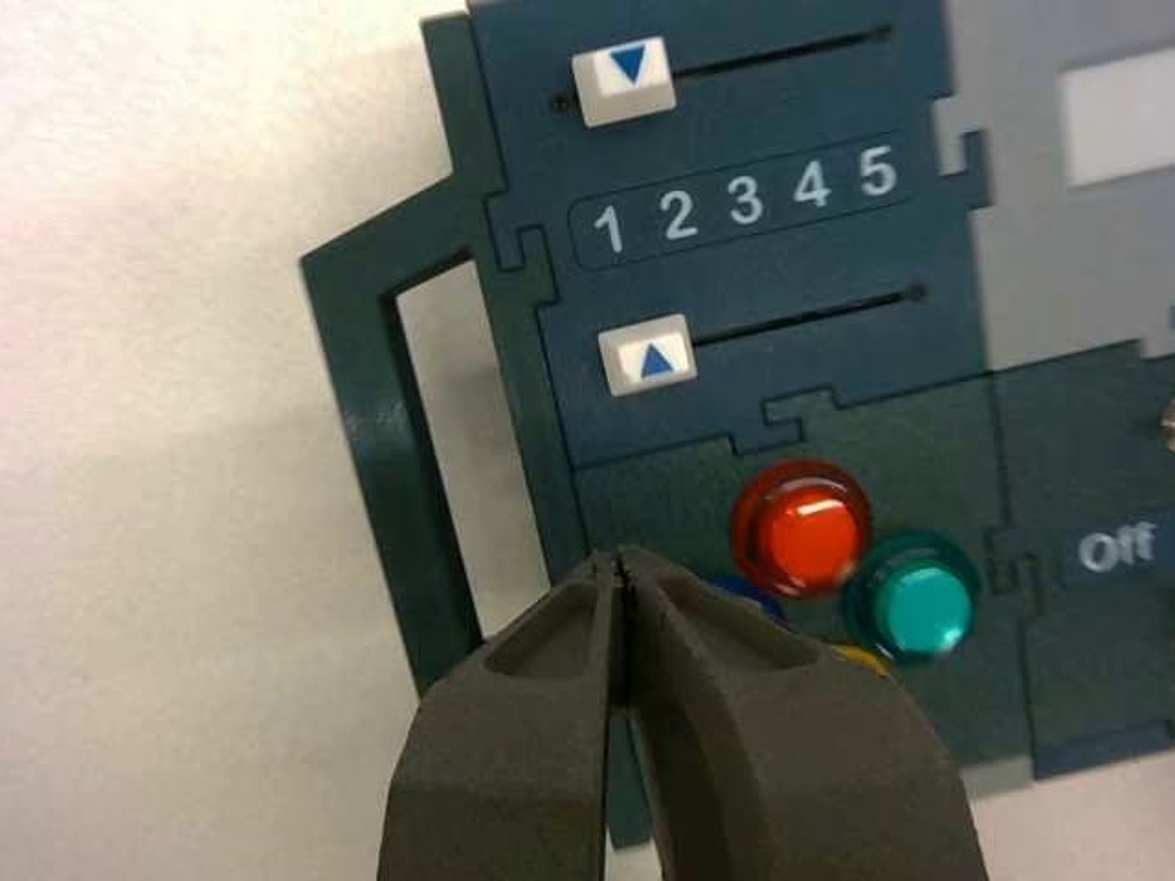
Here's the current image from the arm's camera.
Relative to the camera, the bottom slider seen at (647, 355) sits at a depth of 17cm.
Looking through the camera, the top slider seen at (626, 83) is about 15cm away.
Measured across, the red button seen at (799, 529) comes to 3cm.
